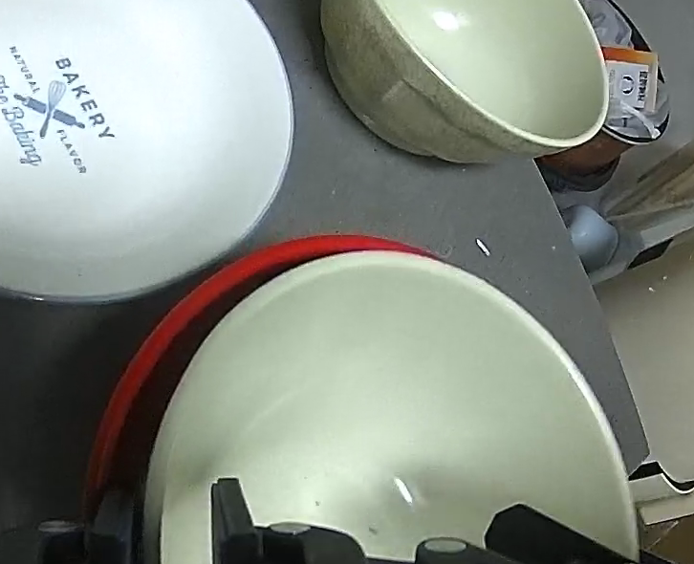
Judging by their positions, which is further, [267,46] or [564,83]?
[564,83]

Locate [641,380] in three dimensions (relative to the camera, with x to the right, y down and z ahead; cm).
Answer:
(23.8, 7.3, 53.7)

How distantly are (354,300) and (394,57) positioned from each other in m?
0.111

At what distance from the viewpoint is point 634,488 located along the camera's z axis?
0.585 m

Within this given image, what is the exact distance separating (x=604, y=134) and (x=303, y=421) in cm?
54.9

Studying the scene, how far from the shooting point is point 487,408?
0.698 feet

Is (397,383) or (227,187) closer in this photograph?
(397,383)

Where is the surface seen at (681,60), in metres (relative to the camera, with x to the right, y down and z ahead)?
(0.417, -0.265, 0.783)

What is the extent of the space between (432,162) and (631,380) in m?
0.306

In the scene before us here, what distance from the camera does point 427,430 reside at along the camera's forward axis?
0.218m

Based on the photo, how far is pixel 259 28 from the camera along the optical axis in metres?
0.271

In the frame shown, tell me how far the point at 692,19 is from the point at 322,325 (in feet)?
2.553

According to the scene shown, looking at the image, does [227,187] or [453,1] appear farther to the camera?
[453,1]

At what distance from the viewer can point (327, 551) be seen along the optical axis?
94 mm

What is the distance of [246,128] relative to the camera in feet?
0.866

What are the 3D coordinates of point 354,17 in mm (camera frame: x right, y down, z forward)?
(6, -101, 265)

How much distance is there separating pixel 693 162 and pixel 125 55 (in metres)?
0.632

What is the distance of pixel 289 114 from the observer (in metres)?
0.264

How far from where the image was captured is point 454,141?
0.288 m

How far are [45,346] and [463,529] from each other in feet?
0.485

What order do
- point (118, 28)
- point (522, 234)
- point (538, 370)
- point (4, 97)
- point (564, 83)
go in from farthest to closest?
point (522, 234) > point (564, 83) > point (118, 28) > point (4, 97) > point (538, 370)

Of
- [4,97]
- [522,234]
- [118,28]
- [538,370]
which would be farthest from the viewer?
[522,234]

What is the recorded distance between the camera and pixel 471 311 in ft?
0.662
